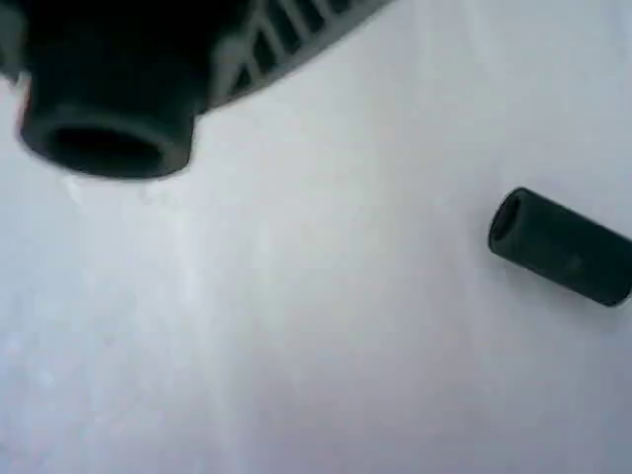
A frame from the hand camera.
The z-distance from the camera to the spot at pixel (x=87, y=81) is 0.061 m.
